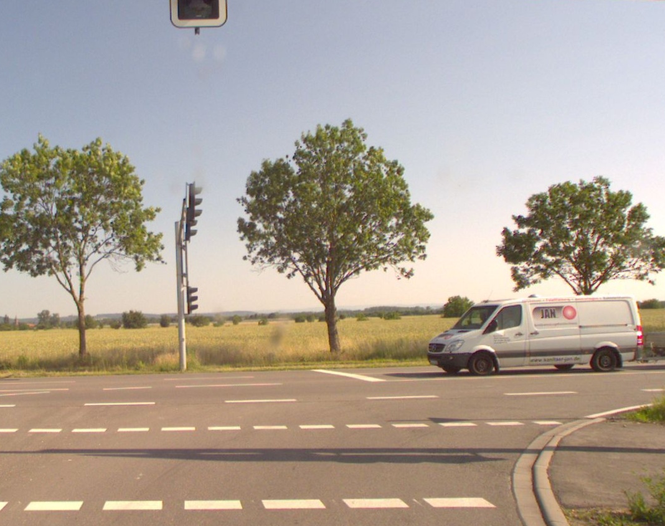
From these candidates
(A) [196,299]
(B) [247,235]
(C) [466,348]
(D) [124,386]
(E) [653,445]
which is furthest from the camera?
(B) [247,235]

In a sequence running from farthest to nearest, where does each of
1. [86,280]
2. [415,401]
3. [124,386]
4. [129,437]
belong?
[86,280] > [124,386] > [415,401] > [129,437]

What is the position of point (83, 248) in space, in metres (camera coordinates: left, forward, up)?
(13.55, 31.19, 1.00)

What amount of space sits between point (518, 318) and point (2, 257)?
24.4 meters

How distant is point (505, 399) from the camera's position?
13.3m

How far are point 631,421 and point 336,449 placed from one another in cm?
505

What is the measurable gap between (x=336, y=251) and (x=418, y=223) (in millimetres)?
4560

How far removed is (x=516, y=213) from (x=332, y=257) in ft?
35.4

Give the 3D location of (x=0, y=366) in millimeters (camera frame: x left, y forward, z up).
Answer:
(17619, 28856, -5292)

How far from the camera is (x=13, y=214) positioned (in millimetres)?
32369

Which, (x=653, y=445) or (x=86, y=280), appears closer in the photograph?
(x=653, y=445)

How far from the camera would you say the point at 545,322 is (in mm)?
20135

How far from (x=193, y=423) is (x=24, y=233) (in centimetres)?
2420

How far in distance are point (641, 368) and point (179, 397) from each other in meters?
15.2

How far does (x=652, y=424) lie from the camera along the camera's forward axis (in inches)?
396

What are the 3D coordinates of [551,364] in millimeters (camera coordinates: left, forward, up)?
(-6054, 20127, -3012)

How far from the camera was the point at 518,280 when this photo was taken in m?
40.1

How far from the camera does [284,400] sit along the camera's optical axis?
12.8 m

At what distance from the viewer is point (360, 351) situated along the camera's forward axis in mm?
35354

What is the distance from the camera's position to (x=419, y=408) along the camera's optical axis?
37.8 ft

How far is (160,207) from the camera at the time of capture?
32.7 meters

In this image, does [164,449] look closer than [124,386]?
Yes
